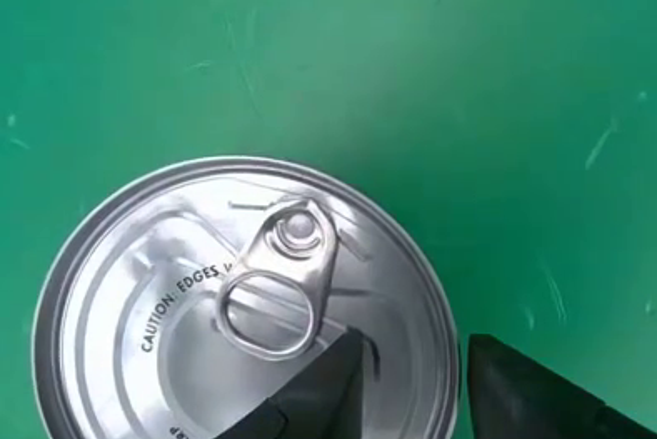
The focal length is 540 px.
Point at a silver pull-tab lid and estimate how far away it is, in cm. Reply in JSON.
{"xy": [202, 297], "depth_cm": 11.8}
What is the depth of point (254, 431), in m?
0.066
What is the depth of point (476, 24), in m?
0.126
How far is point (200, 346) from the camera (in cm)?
11.9
